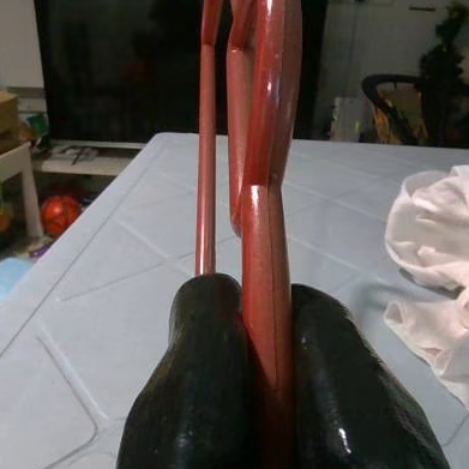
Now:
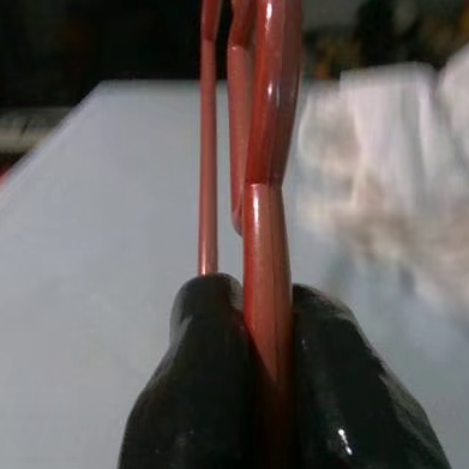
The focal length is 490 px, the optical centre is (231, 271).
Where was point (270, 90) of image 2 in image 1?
moved
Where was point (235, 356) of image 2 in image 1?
on the gripper
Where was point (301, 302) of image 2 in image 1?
on the gripper
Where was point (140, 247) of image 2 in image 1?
hidden
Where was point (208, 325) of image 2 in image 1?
on the gripper
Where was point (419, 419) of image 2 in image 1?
on the gripper
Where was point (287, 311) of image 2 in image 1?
on the gripper
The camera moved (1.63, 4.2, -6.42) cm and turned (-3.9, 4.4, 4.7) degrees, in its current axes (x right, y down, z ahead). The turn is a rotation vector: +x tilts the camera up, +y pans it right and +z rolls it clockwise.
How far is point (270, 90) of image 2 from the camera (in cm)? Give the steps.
In image 1: it moved, so can't triangulate
Depth ~ 8.2 cm
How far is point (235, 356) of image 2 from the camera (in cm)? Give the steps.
In image 1: it moves with the camera, so can't triangulate
Depth ~ 6.6 cm
